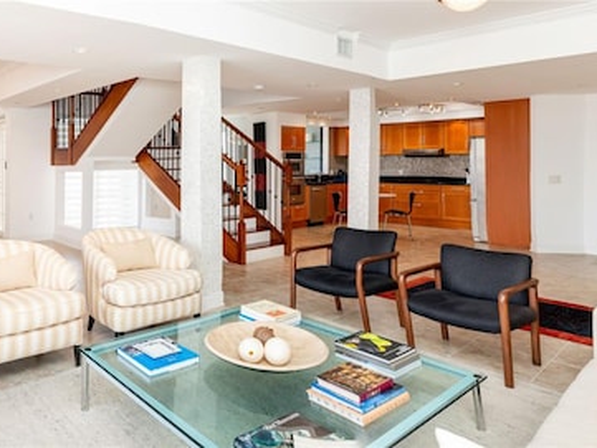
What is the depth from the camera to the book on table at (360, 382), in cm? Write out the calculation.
Edge pixels: (316, 378), (395, 384)
Physical size across the view ≈ 32.7 cm
Size in the image = √((395 - 316)² + (384 - 378)²) = 79 px
Focal length ≈ 540 px
Distance from the camera = focal length × physical size / size in the image = 540 × 32.7 / 79 = 223.5 cm
